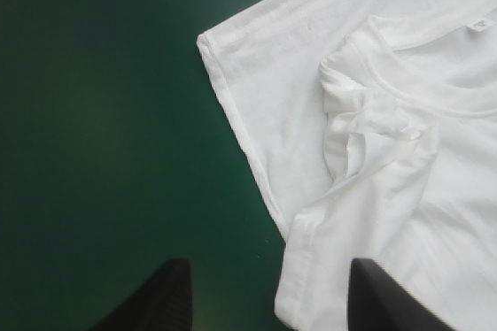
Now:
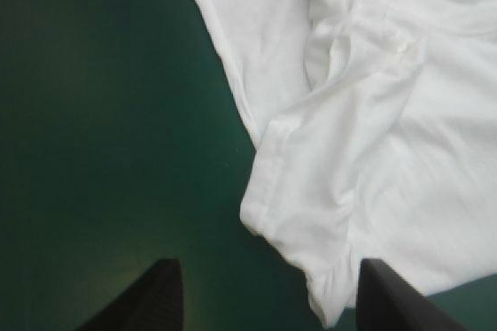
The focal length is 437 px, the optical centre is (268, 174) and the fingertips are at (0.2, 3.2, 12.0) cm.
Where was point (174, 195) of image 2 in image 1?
[211, 290]
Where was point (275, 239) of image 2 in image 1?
out of view
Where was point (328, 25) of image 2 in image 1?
[343, 120]
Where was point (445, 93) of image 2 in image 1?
[461, 175]
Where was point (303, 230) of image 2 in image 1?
[337, 324]
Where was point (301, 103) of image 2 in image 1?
[324, 198]
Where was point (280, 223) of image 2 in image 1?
[314, 318]
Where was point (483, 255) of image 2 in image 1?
out of view
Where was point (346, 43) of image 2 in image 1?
[362, 139]
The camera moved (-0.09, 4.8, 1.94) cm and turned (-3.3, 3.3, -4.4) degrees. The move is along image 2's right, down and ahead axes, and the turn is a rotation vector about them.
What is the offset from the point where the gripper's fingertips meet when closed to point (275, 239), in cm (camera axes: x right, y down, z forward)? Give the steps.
Same point in image 1: out of view, so can't triangulate
Depth by eye: about 28.0 cm
Right of the camera = (x - centre x) * depth / focal length = (275 - 268) * 28.0 / 437 = 0.4 cm
Down from the camera = (y - centre y) * depth / focal length = (239 - 174) * 28.0 / 437 = 4.2 cm
From the fingertips = (right, down, depth) - fingertips = (0.4, 4.2, 28.0) - (0.2, 3.2, 12.0) = (0.2, 1.0, 16.0) cm
Between the fingers? no
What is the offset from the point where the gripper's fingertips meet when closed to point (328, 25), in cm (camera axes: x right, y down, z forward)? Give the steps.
Same point in image 1: (343, 120)
Lens distortion: small
Corrected for the turn = (343, 120) rotated by (3.3, -3.3, 4.4) degrees = (323, 100)
Shift in y = 100 - 25 = 75 px
Pixels from centre = 100 - 174 = -74 px
Depth = (focal length * move down - pixels from centre * move ahead) / shift = (437 * 4.8 - (-74) * 1.94) / 75 = (2097.6 - (-143.56)) / 75 = 2241.16 / 75 = 29.9 cm
Right of the camera = (x - centre x) * depth / focal length = (328 - 268) * 29.9 / 437 = 4.1 cm
Down from the camera = (y - centre y) * depth / focal length = (25 - 174) * 29.9 / 437 = -10.2 cm
From the fingertips = (right, down, depth) - fingertips = (4.1, -10.2, 29.9) - (0.2, 3.2, 12.0) = (3.9, -13.4, 17.9) cm
Between the fingers? no
